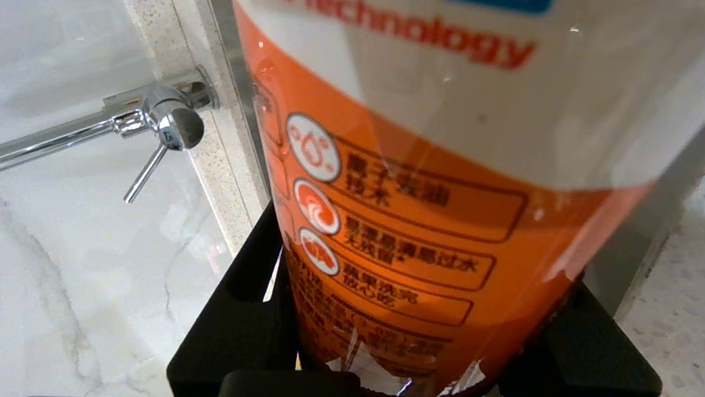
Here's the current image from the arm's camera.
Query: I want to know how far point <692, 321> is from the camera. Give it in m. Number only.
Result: 0.099
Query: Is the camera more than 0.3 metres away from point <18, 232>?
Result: yes
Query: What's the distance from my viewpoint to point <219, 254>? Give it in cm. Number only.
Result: 67.4
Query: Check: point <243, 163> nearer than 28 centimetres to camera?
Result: no
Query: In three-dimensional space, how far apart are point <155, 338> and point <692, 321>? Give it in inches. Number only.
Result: 29.4
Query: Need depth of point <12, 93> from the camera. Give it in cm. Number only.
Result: 41.1
